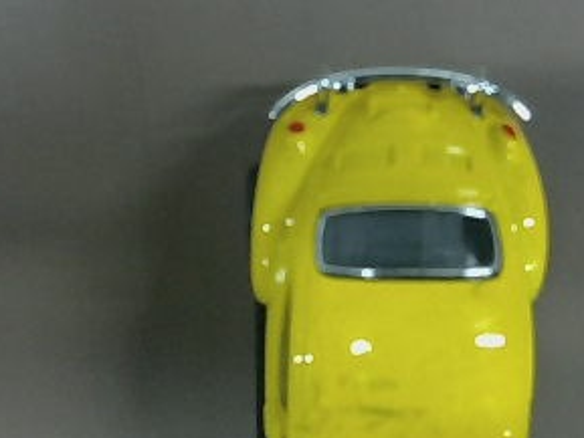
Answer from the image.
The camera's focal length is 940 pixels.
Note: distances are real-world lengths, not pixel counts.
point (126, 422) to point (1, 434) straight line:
25 millimetres
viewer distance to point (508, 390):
134 millimetres
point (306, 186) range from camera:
139 millimetres
